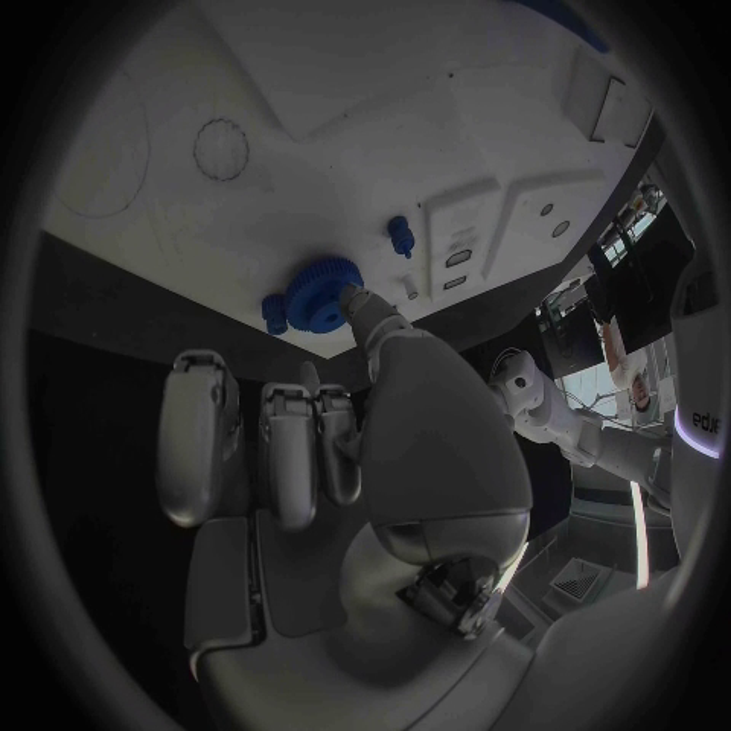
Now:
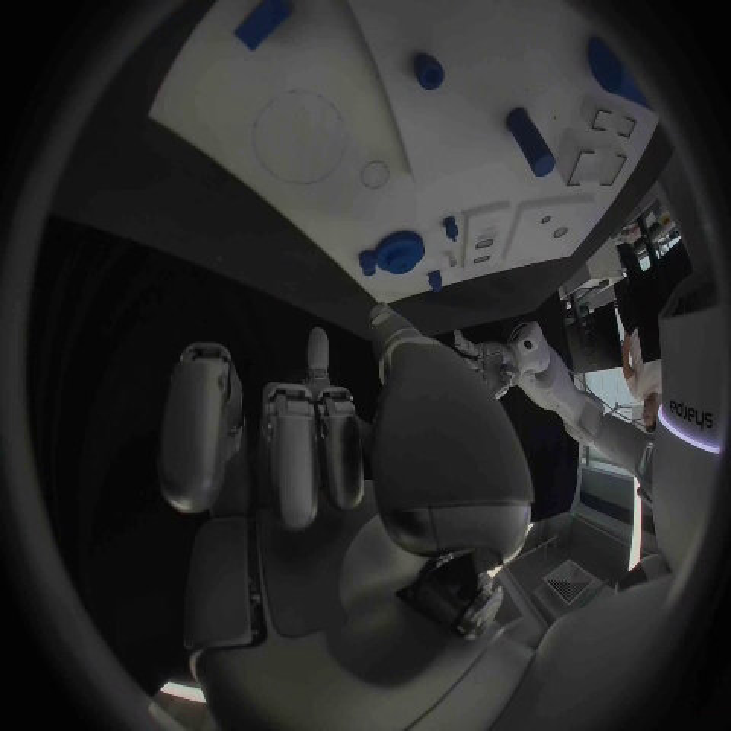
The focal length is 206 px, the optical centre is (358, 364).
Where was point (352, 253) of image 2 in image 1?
[250, 301]
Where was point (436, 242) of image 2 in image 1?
[380, 266]
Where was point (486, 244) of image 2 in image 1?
[461, 258]
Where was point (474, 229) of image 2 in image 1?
[440, 234]
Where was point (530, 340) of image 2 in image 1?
[523, 377]
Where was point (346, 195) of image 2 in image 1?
[192, 209]
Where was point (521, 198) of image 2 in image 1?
[513, 174]
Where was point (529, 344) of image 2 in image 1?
[521, 382]
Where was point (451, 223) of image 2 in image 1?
[401, 227]
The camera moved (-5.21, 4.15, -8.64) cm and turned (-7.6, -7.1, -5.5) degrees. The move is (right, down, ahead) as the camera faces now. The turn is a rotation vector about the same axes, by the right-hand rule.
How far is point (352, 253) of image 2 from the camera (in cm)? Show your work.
Match in image 1: (250, 301)
Lens distortion: too large to triangulate
Depth ≈ 22.9 cm
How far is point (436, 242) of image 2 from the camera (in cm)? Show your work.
Match in image 1: (380, 266)
Lens distortion: too large to triangulate
Depth ≈ 22.5 cm
